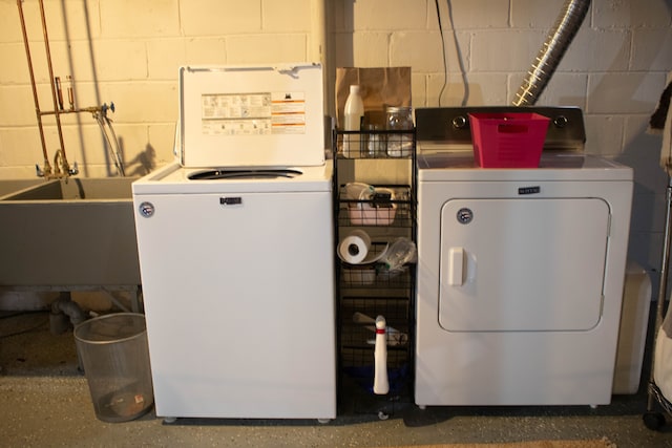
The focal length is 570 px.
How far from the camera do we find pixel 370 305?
2457 millimetres

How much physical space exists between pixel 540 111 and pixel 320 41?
95 cm

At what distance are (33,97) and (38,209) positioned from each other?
33.0 inches

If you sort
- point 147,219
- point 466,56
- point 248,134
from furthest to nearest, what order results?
point 466,56 > point 248,134 > point 147,219

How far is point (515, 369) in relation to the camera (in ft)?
6.41

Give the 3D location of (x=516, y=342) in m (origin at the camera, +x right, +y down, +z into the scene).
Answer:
(0.61, 0.40, 1.93)

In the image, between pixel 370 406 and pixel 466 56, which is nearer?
pixel 370 406

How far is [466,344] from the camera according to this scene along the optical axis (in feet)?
6.35

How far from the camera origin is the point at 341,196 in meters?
2.07

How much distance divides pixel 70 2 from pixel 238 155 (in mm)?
1187

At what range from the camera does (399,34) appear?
8.30 ft

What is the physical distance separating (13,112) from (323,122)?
63.0 inches

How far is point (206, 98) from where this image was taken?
7.13ft

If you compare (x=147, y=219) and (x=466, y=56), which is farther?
(x=466, y=56)

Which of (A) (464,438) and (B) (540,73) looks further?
(B) (540,73)

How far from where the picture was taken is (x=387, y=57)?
2551 millimetres

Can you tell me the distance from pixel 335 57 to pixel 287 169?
2.37 ft

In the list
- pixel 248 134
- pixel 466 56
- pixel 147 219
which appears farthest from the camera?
pixel 466 56

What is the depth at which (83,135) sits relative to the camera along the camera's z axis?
2730 millimetres

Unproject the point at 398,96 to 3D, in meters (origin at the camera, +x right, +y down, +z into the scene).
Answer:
(0.23, -0.48, 2.12)

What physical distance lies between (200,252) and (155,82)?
1165 mm

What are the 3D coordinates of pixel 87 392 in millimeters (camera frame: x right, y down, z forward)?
(-967, 658, 2227)

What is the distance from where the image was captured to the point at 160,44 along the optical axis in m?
2.59
